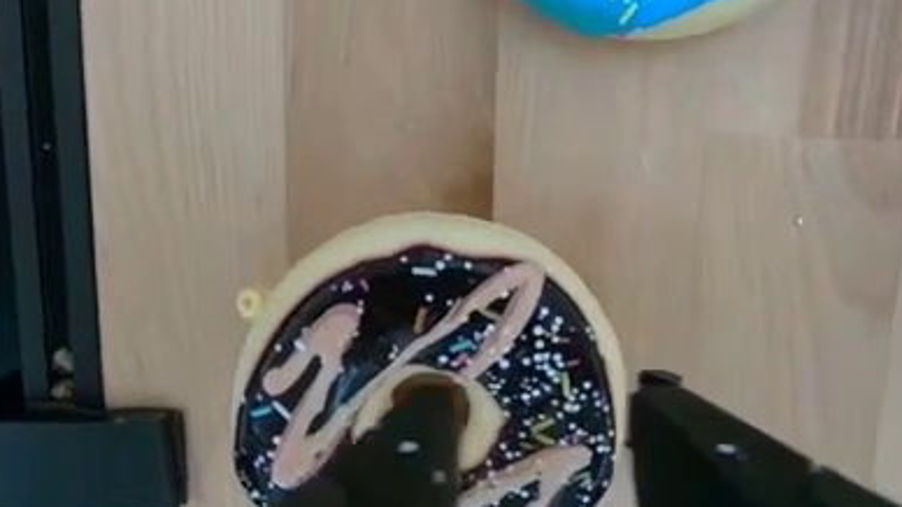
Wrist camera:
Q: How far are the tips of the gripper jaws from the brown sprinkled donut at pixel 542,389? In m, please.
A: 0.04 m
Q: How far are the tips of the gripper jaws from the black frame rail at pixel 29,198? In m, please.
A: 0.13 m
